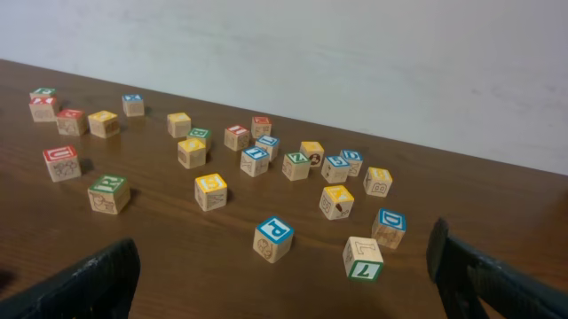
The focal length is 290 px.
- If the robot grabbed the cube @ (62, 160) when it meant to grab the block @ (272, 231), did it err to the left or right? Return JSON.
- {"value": "left"}
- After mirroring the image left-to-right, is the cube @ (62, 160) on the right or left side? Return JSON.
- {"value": "right"}
